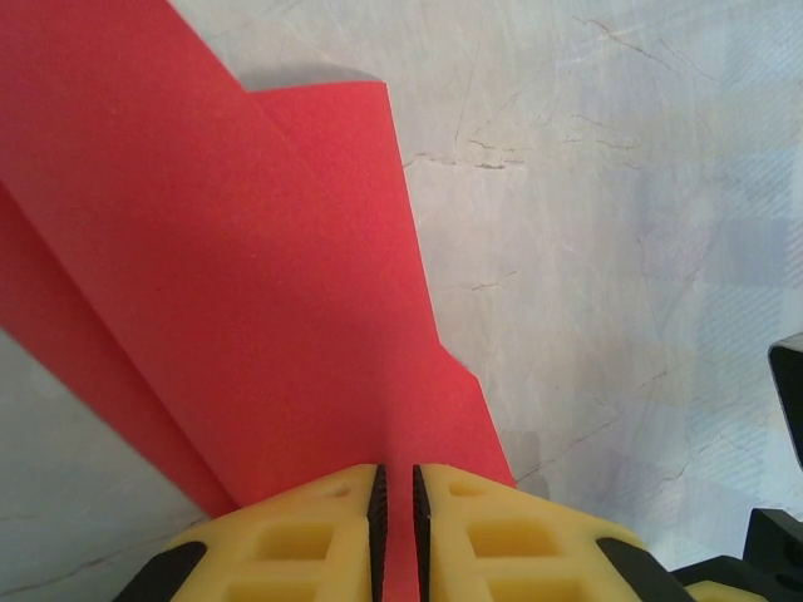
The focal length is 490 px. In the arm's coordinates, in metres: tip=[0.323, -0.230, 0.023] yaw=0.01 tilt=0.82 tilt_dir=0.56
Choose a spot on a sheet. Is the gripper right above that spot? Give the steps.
Sheet: pixel (225, 276)
Going straight down, the gripper lands at: (381, 481)
Offset right in the image ≈ -0.031 m
Offset up in the image ≈ 0.040 m
Image right, in the arm's axes = (cos(yaw), sin(yaw)) = (cos(0.01), sin(0.01)) = (1.000, 0.010)
Image up, in the arm's axes = (-sin(yaw), cos(yaw)) = (-0.010, 1.000)
Move = offset right · image right + offset up · image up = -0.031 · (1.000, 0.010) + 0.040 · (-0.010, 1.000) = (-0.031, 0.040) m
Goal = tip + move = (0.323, -0.230) + (-0.031, 0.040) = (0.292, -0.190) m
Distance to move = √((-0.031)² + 0.040²) = 0.051 m
Lined up (within 0.02 m)? 0.051 ≥ 0.02, so no
